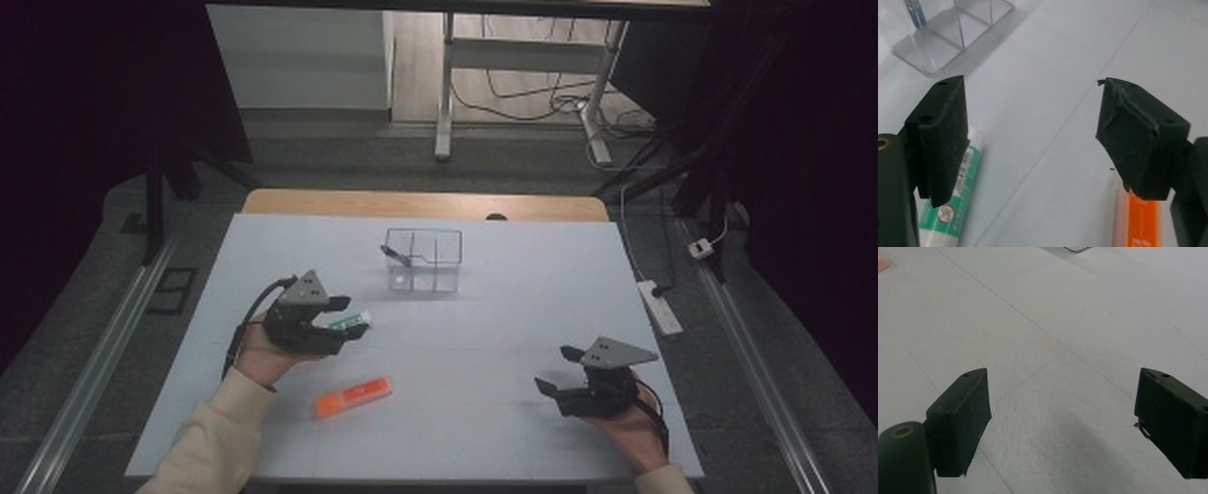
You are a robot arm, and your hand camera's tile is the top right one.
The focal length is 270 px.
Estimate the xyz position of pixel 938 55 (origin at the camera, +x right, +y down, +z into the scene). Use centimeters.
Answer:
(-9.0, -5.8, 22.4)

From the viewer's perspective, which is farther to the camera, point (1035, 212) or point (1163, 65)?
point (1163, 65)

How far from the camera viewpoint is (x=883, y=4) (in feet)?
0.593

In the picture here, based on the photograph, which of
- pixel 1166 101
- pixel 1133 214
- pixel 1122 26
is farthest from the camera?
pixel 1122 26

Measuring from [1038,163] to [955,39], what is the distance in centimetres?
13.0

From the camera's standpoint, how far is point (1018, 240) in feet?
0.564

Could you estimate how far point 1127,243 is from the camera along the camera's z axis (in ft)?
0.536

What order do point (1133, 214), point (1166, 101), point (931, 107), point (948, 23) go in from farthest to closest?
point (1166, 101) > point (948, 23) > point (1133, 214) > point (931, 107)

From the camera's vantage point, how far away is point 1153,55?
0.270 m

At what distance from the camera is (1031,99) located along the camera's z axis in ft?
0.754

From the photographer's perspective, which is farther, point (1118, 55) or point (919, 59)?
point (1118, 55)

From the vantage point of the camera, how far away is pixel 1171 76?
25.8cm

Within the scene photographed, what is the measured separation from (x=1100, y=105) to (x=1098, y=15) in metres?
0.118

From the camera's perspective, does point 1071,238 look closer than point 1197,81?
Yes

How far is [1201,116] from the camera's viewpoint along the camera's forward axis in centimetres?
23.8

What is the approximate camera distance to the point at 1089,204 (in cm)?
18.9

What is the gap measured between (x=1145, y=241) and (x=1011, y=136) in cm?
11.3

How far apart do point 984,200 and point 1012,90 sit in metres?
0.096

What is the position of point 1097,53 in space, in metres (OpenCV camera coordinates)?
(0.051, -0.068, 0.266)

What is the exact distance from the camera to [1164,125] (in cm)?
8.0

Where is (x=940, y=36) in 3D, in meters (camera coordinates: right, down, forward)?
(-0.083, -0.071, 0.213)

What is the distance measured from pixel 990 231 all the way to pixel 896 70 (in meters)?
0.164

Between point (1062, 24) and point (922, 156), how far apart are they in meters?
0.240
